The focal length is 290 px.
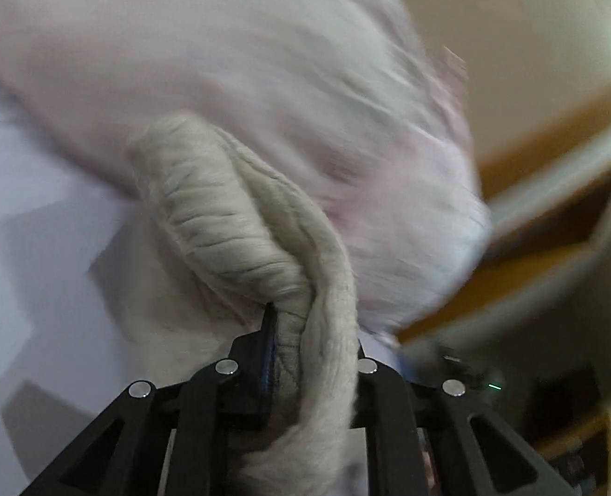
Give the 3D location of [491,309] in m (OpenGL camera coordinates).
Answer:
(1.329, -0.445, -1.700)

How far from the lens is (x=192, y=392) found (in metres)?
0.07

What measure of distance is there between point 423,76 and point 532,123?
1.362ft

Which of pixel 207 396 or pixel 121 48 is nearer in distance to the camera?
pixel 207 396

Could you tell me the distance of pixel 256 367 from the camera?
0.08 metres

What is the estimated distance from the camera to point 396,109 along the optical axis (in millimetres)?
299

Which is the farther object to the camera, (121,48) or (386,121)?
(386,121)

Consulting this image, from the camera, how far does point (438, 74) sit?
0.36m

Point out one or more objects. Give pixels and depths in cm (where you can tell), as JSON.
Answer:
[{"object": "cream knit sweater", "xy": [225, 226], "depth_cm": 10.7}, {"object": "small green light", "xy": [494, 386]}, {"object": "pillow", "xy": [206, 54], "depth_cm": 16.9}]

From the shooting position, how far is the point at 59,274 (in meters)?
0.15

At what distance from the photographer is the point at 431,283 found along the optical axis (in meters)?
0.53

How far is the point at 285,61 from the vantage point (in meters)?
0.20

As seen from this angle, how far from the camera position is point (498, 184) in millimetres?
593

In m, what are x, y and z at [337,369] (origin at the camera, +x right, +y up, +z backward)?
(0.009, -0.035, -0.078)

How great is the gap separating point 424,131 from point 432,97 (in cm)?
6.3

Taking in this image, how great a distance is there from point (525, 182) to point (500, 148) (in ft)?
0.66

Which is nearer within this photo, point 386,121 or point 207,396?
point 207,396

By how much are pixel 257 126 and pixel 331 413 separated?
23.1 centimetres
